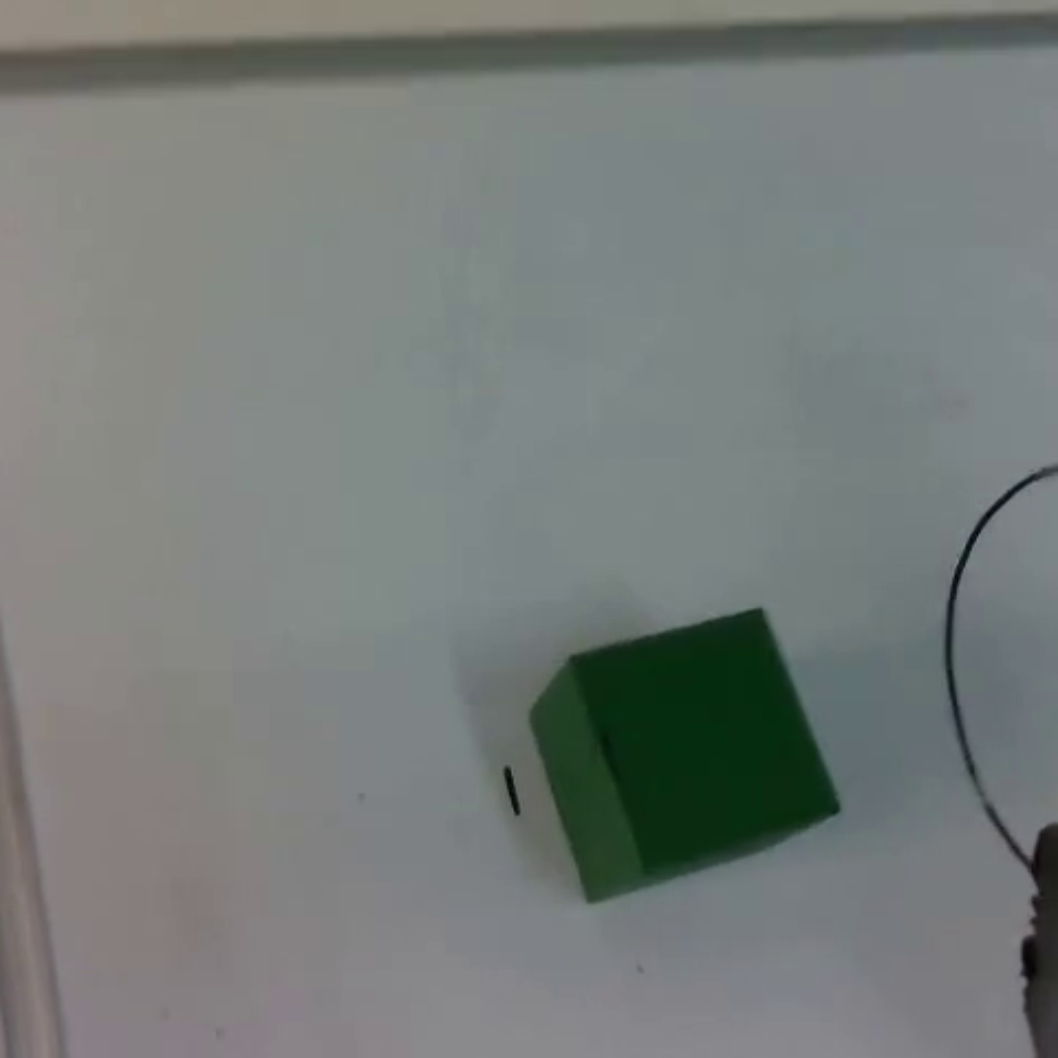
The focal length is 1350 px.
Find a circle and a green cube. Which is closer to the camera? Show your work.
Circle: pixel (951, 664), depth ~ 37.8 cm
Green cube: pixel (686, 752), depth ~ 29.2 cm
Compare the depths: 29.2 < 37.8
Closer to the camera: green cube
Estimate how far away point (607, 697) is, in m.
0.294
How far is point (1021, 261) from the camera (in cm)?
45.7
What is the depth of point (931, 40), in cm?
49.6
